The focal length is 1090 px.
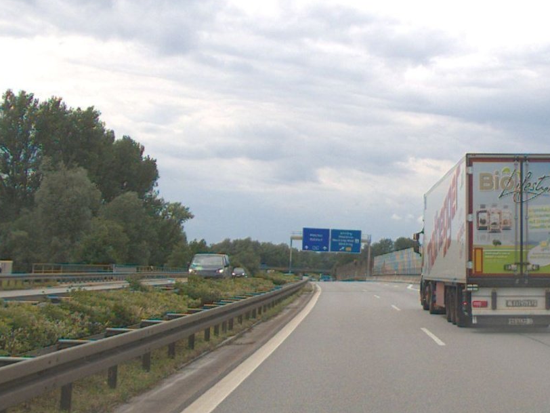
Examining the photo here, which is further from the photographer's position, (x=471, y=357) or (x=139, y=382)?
(x=471, y=357)

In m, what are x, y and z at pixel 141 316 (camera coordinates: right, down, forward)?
(-1.85, 1.46, 15.47)

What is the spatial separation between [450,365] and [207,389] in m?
4.60

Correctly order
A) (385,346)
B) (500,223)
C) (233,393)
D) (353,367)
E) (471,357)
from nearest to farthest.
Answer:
(233,393) < (353,367) < (471,357) < (385,346) < (500,223)

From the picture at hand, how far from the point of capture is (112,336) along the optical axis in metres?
12.9

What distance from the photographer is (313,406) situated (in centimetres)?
1202

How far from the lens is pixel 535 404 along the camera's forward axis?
11.8m

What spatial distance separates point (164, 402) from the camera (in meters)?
12.6

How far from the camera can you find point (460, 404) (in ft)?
39.0

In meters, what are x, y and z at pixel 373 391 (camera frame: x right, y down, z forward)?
(1.20, 2.15, 13.24)

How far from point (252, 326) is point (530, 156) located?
8.03m

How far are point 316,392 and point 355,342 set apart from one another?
29.0 feet

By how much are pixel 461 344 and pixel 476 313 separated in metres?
5.10

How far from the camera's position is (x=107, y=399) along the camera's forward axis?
39.1 feet

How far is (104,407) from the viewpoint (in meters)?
11.5

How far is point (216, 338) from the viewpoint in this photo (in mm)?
21604

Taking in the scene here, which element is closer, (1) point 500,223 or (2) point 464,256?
(1) point 500,223

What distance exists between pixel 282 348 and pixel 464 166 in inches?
316

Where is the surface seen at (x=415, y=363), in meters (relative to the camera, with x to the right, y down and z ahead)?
(2.21, 2.36, 17.08)

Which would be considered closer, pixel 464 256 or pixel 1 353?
pixel 1 353

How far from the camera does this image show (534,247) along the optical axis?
78.7 ft

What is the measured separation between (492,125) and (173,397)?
13.0 m

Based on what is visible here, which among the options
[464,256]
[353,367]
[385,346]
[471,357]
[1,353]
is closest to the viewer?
[1,353]
